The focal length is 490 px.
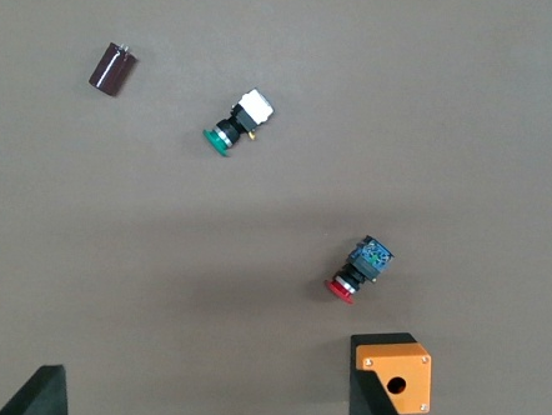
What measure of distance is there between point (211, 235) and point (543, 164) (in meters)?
0.40

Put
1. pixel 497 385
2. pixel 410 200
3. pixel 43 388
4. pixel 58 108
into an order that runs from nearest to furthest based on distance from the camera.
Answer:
pixel 43 388, pixel 58 108, pixel 410 200, pixel 497 385

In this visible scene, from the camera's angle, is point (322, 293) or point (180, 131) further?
point (322, 293)

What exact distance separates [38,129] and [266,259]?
0.31 meters

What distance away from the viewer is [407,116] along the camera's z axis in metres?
0.57

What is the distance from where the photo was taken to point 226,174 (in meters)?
0.56

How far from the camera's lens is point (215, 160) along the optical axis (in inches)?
21.98

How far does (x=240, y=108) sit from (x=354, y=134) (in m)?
0.14

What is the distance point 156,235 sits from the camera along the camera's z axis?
567 millimetres

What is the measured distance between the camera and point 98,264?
1.860 ft

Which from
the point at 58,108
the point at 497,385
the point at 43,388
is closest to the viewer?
the point at 43,388

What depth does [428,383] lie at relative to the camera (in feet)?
1.84

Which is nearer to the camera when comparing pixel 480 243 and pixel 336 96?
pixel 336 96

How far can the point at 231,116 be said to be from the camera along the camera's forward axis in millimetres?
535

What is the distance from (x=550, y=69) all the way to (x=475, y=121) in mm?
103

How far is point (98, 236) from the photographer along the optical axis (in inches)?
22.13

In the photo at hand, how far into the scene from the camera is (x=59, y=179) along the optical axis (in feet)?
1.80

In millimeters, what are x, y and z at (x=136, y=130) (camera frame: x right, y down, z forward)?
(-161, -89, 547)

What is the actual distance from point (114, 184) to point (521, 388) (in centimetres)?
56.6

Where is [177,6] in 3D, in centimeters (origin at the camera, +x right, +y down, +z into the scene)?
(-11.0, -22.4, 52.9)

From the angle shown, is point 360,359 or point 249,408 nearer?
point 360,359

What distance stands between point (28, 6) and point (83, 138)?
156mm

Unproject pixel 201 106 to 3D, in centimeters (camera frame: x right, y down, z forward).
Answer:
(-8.6, -11.5, 54.8)
